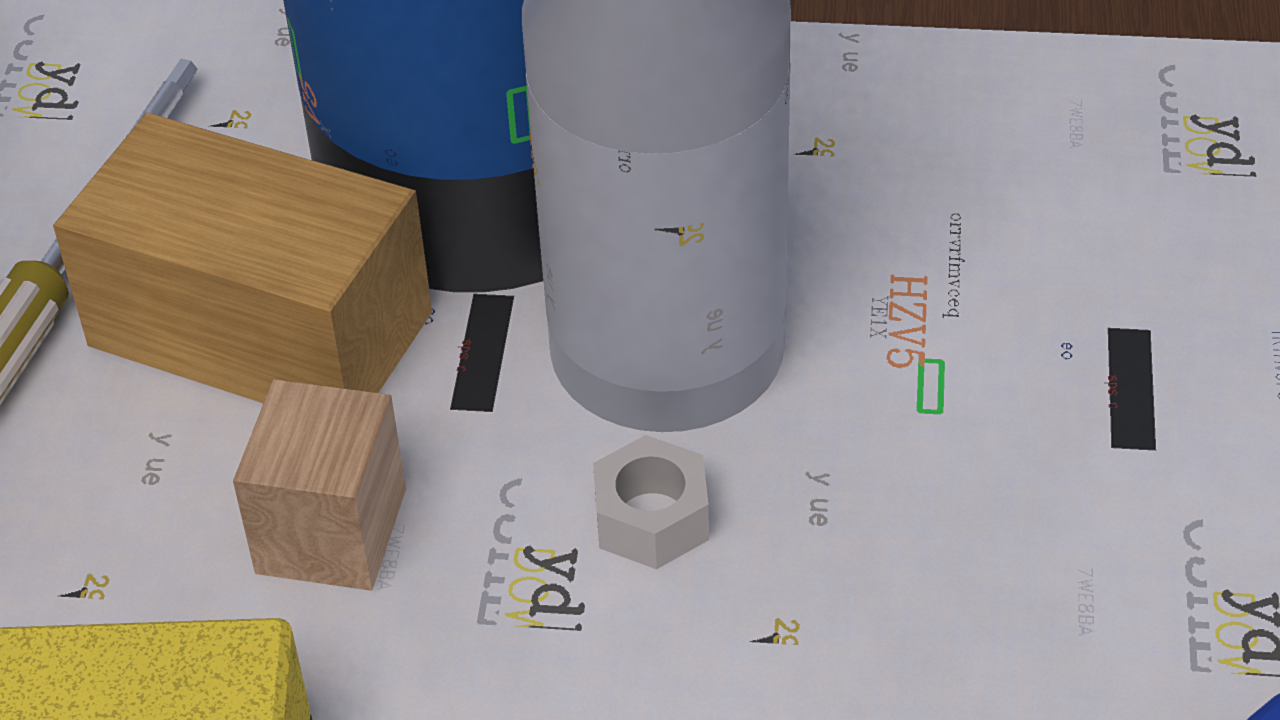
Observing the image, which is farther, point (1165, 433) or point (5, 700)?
point (1165, 433)

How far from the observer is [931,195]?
657 mm

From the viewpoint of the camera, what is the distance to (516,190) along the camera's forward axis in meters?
0.61

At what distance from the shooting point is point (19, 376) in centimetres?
62.3

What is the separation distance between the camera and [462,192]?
2.007ft

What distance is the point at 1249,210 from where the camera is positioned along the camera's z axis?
649mm

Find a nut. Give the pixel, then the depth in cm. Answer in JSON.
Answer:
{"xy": [648, 476], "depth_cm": 58.7}

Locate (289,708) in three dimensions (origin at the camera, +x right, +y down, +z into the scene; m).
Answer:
(-0.072, 0.072, 0.514)

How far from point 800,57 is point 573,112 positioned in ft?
0.57

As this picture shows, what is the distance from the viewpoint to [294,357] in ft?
1.95

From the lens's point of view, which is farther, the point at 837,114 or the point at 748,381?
the point at 837,114

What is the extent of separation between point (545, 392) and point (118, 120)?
0.16 metres

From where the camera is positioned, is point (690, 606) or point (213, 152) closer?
point (690, 606)

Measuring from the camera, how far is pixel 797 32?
0.70 meters

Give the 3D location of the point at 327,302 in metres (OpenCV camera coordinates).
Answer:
(-0.072, -0.013, 0.576)

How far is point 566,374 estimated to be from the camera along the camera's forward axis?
609 millimetres

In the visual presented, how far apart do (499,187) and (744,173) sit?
0.277 ft

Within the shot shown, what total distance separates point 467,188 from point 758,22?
0.11m
